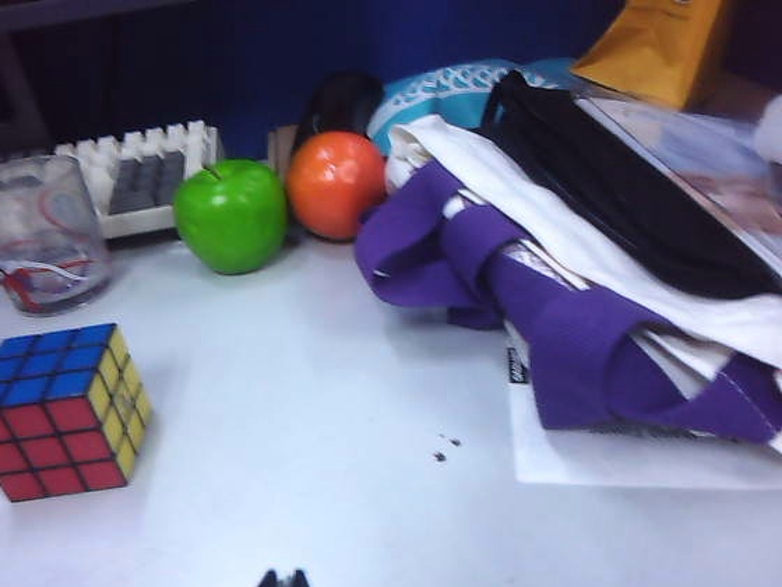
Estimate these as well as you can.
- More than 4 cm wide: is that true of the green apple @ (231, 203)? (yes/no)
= yes
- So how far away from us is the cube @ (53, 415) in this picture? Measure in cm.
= 27.3
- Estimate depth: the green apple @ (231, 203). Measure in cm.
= 42.3
